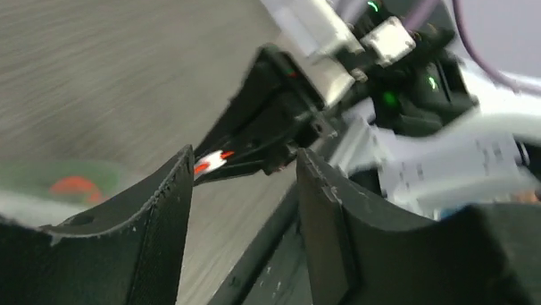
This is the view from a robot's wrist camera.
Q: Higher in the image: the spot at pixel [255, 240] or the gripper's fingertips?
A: the gripper's fingertips
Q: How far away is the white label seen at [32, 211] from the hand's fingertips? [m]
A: 0.338m
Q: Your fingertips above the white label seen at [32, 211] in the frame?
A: yes
